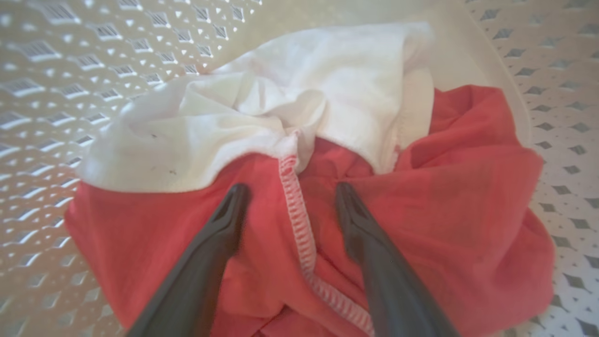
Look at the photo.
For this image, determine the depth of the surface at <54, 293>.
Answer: Somewhere near 0.119 m.
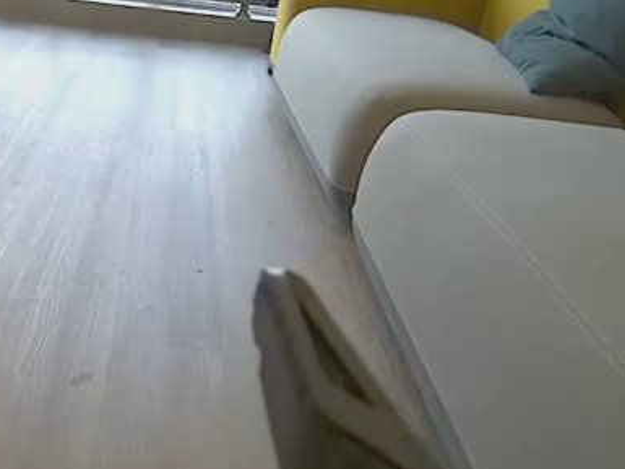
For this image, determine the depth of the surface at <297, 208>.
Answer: Somewhere near 1.883 m.
